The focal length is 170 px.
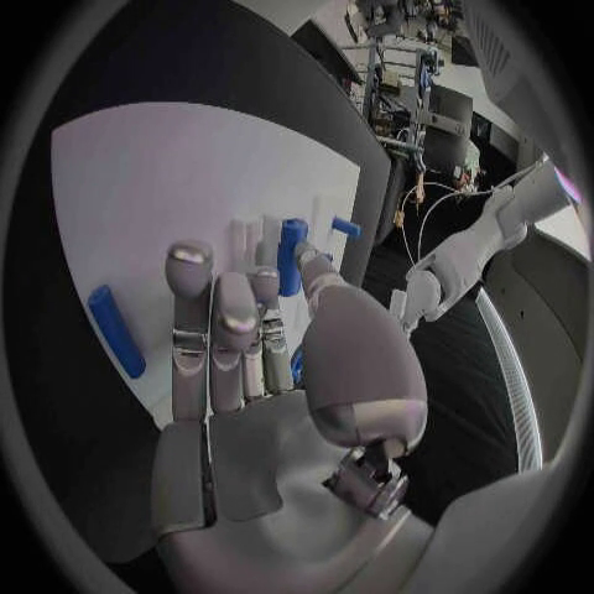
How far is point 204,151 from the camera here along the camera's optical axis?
0.080 metres

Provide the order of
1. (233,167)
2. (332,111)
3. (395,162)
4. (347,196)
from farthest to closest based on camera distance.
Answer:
(395,162), (347,196), (332,111), (233,167)

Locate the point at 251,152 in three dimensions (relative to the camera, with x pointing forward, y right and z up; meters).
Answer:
(0.105, -0.030, 0.086)

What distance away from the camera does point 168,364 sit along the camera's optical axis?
10.9 centimetres

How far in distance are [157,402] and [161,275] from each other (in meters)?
0.098

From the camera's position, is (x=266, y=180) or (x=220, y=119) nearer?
(x=220, y=119)

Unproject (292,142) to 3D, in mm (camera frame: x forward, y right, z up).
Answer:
(129, 0, 114)

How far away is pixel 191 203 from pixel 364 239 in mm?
488

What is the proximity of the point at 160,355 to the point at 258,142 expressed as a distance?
0.151 m

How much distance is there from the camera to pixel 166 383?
11.1cm

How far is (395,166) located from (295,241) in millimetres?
1487

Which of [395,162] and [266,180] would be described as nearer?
[266,180]

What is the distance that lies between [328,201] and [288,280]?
0.122m

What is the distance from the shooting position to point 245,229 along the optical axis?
0.128 metres

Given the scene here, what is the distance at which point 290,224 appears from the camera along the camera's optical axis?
0.136 m

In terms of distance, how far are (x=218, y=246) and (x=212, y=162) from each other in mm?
49

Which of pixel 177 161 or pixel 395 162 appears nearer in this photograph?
pixel 177 161

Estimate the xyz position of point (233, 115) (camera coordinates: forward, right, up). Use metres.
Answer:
(0.082, -0.040, 0.097)

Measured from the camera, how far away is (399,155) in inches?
40.61

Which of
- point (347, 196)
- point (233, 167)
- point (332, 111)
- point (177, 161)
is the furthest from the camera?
point (347, 196)

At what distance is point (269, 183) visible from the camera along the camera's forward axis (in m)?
0.128

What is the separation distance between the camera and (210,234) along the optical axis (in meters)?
0.106

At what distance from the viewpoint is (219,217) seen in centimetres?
10.6
